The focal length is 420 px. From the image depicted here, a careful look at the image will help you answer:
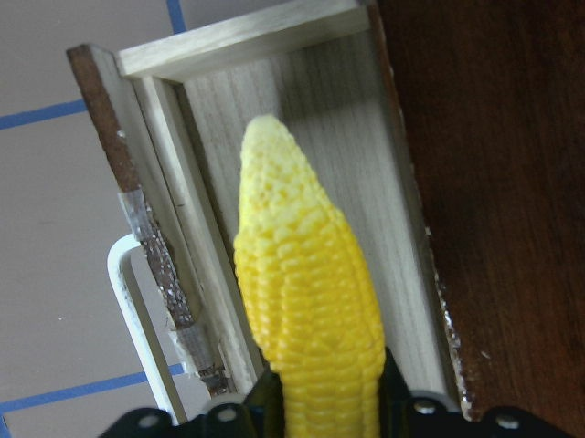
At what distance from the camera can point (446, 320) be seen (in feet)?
0.542

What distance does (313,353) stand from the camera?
13.2 cm

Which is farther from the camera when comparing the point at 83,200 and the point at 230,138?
the point at 83,200

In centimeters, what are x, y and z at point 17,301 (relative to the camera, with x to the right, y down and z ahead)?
(-24.2, 7.1, 36.9)

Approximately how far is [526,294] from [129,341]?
331mm

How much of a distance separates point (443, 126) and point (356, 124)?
0.296ft

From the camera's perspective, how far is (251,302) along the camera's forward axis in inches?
5.41

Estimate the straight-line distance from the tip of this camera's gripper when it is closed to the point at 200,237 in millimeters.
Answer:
89

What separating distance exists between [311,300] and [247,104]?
13.8 centimetres

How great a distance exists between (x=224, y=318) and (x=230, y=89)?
4.80 inches

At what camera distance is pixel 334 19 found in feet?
0.608

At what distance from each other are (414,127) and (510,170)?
0.130ft

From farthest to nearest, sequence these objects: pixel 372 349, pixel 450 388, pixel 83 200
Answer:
pixel 83 200 > pixel 450 388 > pixel 372 349

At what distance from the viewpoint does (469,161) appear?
6.09 inches

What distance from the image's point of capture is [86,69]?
0.518 feet

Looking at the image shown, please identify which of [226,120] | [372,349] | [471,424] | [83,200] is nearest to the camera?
[471,424]

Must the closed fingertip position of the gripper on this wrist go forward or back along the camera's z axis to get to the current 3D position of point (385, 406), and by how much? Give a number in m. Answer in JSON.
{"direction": "back", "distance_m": 0.038}

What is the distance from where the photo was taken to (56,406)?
38.7cm

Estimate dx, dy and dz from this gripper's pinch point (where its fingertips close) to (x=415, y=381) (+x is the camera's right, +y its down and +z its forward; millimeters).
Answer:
(63, 44, 107)

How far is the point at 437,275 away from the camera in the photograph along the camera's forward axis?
16.2 cm

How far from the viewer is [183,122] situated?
0.757 ft

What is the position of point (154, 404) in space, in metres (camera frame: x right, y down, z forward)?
(-0.131, 0.171, 0.392)

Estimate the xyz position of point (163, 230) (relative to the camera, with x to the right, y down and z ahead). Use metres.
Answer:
(-0.055, 0.004, 0.176)

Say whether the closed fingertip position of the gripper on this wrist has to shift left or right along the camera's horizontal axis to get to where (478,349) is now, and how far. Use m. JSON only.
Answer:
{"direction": "right", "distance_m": 0.060}

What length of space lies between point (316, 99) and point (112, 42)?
0.667 feet

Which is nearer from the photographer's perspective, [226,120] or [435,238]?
[435,238]

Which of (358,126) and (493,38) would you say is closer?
(493,38)
